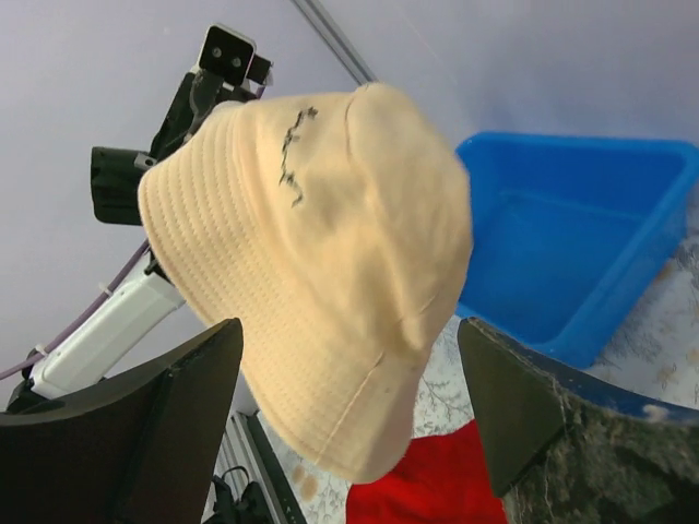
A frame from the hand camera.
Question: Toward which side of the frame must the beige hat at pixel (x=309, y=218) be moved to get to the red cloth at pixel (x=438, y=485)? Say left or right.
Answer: Right.

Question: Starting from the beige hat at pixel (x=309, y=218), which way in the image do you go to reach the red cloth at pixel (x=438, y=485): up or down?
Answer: Down.

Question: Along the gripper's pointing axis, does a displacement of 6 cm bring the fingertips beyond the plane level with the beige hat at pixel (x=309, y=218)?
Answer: No.

